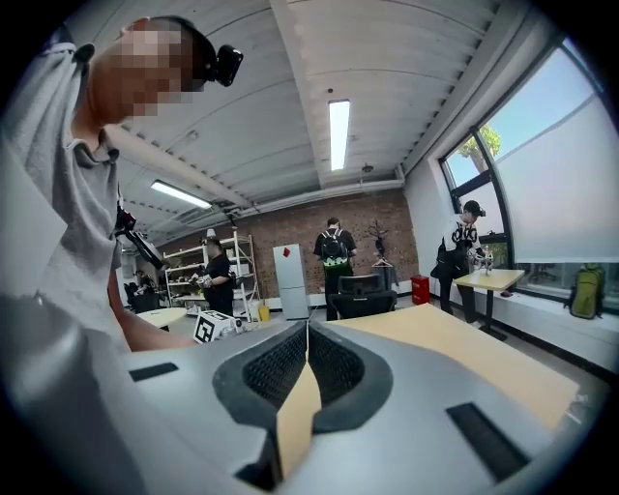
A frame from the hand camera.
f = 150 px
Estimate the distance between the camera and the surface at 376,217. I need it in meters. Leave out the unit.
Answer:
3.09
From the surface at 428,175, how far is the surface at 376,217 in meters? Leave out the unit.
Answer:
1.37
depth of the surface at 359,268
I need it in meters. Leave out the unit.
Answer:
3.13
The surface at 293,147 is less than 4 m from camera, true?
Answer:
Yes.
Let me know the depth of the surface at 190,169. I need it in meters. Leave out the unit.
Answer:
1.71
